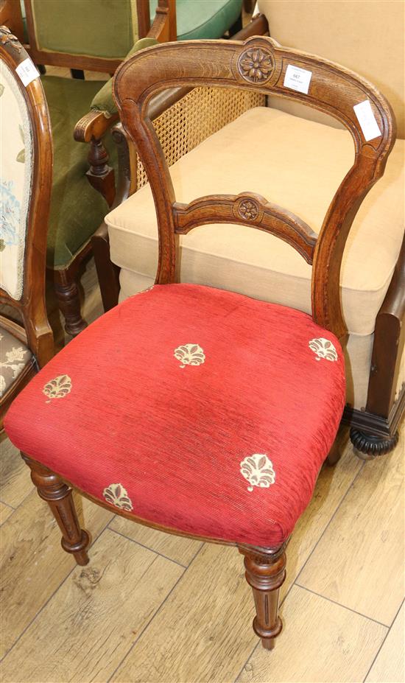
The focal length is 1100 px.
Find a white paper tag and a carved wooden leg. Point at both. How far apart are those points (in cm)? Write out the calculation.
White paper tag: at (367, 120), depth ≈ 140.9 cm
Carved wooden leg: at (61, 509), depth ≈ 168.0 cm
Offset in the image plane ≈ 68.8 cm
Depth offset = 168.0 - 140.9 = 27.1 cm
Total distance = √(offset in the image plane² + depth offset²) = √(68.8² + 27.1²) = 73.9 cm
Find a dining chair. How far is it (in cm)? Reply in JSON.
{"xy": [209, 351], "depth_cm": 158.6}
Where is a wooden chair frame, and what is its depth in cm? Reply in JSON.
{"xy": [235, 209], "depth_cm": 159.6}
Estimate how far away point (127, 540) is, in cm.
185.0
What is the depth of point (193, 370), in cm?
155.7
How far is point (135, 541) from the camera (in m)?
1.848
